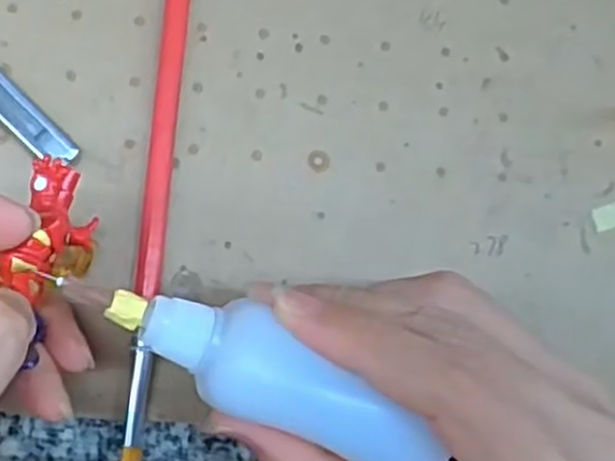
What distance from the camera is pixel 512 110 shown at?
28.8cm

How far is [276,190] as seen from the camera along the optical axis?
10.30 inches

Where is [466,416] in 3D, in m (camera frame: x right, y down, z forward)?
(0.033, 0.040, 0.190)

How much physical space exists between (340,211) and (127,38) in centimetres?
8.6

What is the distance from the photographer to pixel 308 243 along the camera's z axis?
0.859 feet

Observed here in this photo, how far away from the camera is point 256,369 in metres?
0.199

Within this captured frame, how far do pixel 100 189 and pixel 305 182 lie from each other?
65 mm

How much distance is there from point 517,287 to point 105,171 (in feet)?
0.446

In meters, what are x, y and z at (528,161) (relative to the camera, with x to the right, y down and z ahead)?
(0.068, -0.022, 0.286)

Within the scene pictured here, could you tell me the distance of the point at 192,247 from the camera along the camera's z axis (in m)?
0.252

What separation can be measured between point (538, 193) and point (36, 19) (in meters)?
0.169

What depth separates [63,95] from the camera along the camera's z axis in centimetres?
24.6

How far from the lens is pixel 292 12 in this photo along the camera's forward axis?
0.271 m

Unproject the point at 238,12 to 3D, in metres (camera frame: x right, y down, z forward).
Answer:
(-0.023, -0.070, 0.266)

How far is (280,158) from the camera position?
263 millimetres

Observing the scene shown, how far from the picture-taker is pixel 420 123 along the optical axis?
0.278 meters
